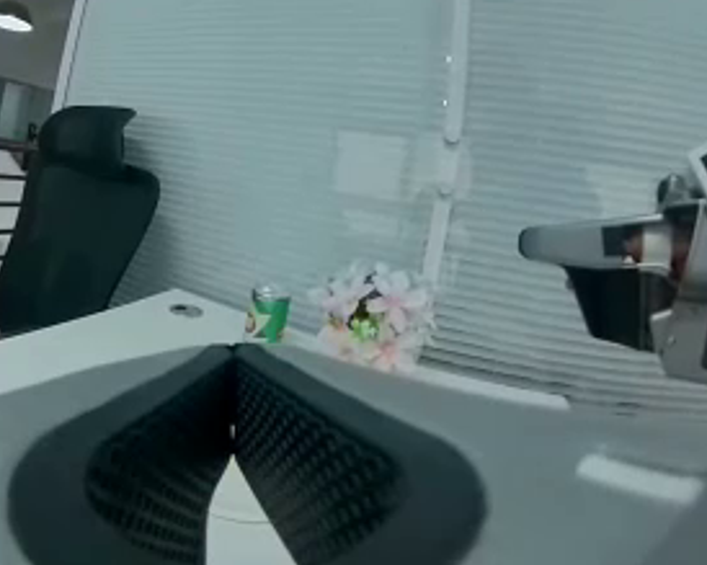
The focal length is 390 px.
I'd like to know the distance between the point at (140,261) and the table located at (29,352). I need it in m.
Roughly 0.534 meters.
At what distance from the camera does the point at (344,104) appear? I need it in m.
Roughly 0.759 meters from the viewpoint.
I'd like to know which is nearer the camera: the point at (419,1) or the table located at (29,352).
It looks like the table located at (29,352) is nearer.
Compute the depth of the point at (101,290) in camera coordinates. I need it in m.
Around 0.728 meters.
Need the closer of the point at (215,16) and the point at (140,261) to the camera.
The point at (215,16), I think.
